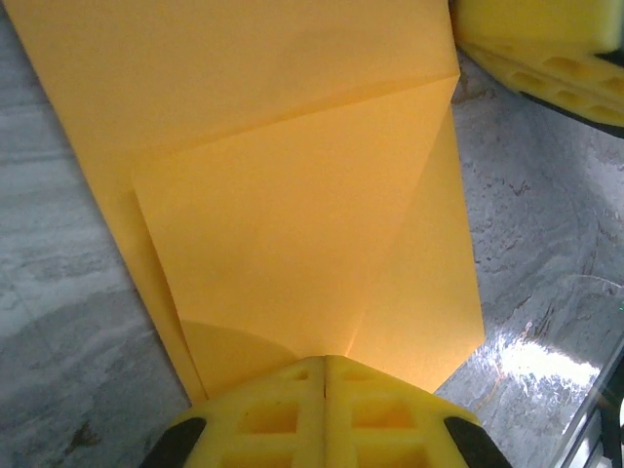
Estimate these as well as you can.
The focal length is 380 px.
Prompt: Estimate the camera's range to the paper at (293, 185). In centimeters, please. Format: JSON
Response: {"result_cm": 8.2}

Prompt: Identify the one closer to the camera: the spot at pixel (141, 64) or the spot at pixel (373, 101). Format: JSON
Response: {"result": "spot at pixel (141, 64)"}

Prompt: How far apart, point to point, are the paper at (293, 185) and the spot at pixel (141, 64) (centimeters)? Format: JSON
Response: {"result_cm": 3.5}

